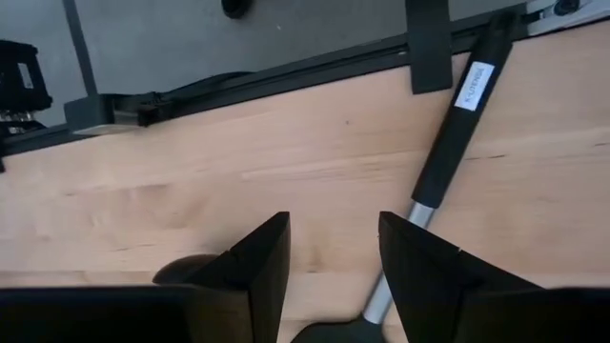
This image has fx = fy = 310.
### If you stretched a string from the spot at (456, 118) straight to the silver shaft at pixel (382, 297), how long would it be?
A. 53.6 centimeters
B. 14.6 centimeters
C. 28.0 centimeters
B.

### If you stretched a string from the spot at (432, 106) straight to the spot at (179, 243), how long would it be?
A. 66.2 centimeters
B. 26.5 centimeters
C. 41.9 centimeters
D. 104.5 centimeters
B.

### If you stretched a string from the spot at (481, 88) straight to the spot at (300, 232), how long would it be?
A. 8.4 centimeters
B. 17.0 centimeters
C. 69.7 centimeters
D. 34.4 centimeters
B.

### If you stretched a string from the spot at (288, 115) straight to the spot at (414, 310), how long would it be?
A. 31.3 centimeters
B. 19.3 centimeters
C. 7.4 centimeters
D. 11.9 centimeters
B.

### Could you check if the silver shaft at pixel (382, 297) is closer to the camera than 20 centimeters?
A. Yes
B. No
B.

